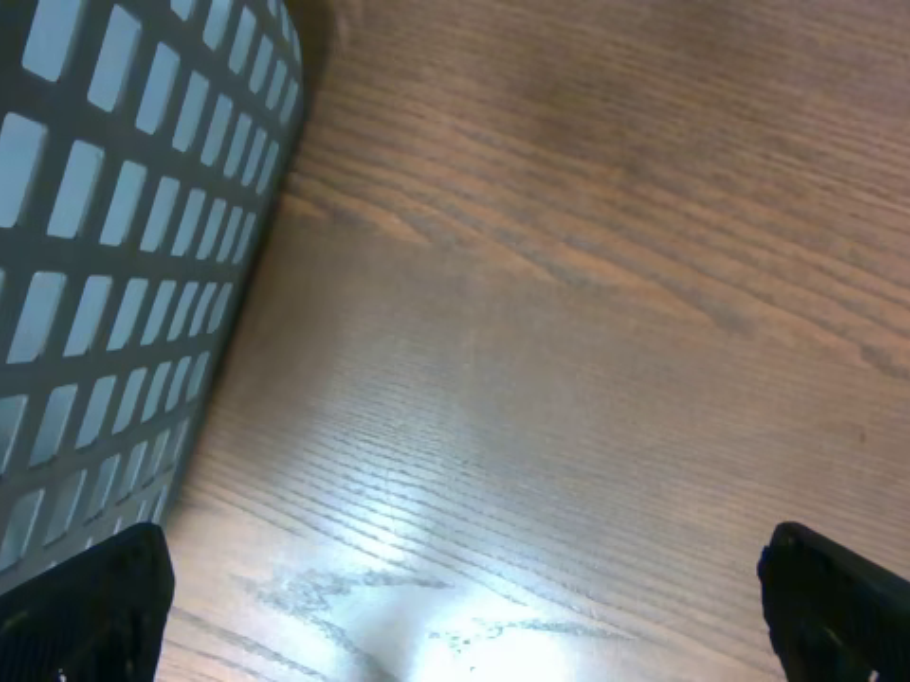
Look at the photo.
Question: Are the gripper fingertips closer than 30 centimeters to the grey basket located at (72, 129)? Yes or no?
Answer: yes

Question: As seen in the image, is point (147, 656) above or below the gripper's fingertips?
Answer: below

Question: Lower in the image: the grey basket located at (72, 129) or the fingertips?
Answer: the fingertips

